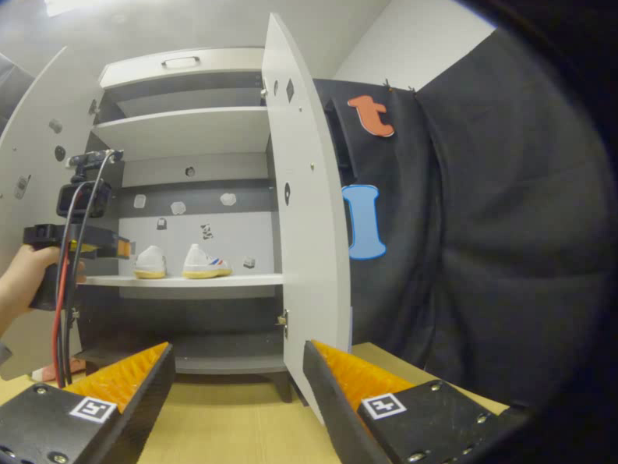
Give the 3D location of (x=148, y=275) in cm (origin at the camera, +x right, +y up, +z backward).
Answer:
(-32.0, -10.1, -41.9)

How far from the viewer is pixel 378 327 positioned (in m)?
0.915

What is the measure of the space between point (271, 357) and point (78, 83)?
2.908ft

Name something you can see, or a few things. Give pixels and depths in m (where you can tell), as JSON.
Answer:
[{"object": "pale wooden floor", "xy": [237, 439]}, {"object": "shoe cabinet", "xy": [181, 82], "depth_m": 0.524}]

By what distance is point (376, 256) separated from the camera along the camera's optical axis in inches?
36.86

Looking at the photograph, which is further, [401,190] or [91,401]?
[401,190]

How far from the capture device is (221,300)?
2.222 ft

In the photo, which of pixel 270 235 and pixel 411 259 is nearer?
pixel 270 235

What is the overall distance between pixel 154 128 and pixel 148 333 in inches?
26.69

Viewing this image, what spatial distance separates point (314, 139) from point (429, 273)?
941 millimetres

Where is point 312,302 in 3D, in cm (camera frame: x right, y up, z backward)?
(0.8, -9.7, -29.8)

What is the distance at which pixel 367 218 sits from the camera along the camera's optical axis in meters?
0.949

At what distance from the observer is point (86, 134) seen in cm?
38.5

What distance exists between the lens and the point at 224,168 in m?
0.754

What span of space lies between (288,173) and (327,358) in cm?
33.2

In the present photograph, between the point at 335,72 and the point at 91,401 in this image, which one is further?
the point at 335,72

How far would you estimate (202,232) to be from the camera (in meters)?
0.706

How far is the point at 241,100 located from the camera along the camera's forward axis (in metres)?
0.690
